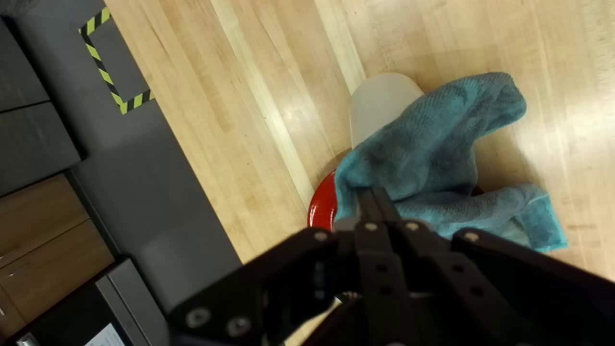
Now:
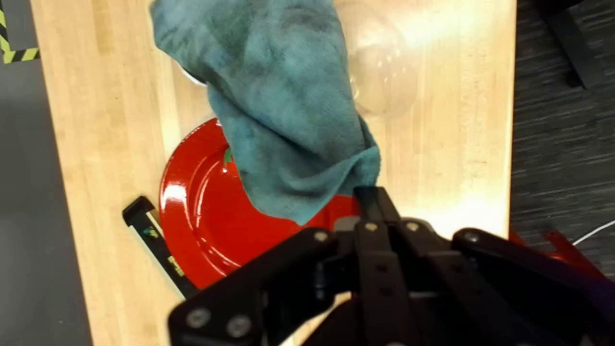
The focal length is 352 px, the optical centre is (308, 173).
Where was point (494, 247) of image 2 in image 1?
on the gripper
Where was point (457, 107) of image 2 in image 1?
[596, 94]
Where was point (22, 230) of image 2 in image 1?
[180, 241]
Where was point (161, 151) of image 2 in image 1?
[298, 200]
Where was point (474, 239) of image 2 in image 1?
on the gripper
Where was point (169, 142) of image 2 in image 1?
[303, 192]
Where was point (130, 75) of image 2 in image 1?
[254, 142]
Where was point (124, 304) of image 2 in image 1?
hidden
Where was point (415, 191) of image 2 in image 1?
[562, 187]
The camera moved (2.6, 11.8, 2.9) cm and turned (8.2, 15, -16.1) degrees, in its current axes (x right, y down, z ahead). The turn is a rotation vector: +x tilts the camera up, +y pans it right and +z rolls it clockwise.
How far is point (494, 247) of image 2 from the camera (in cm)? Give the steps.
In image 1: it moves with the camera, so can't triangulate
Estimated depth ≈ 11.3 cm
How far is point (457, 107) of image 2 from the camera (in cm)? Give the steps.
In image 1: (596, 94)
Lens distortion: small
Corrected for the turn = (596, 94) rotated by (-8.2, -15, 16.1) degrees = (469, 211)
Parallax in y = 211 - 107 = 104 px
Pixels from centre = 211 - 173 = 38 px
Depth = (focal length · move down - pixels from centre · move ahead) / parallax = (352 · 11.8 - 38 · 2.9) / 104 = (4153.6 - 110.2) / 104 = 4043.4 / 104 = 38.9 cm
